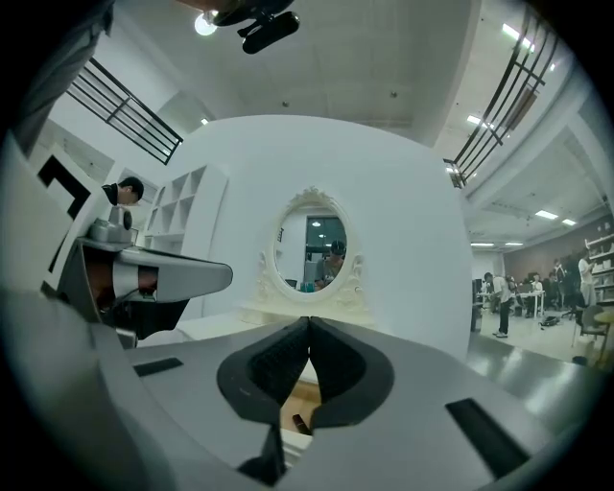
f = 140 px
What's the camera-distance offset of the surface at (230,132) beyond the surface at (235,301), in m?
about 0.531 meters

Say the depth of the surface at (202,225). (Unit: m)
about 0.968 meters

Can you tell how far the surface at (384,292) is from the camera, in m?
about 0.691 meters

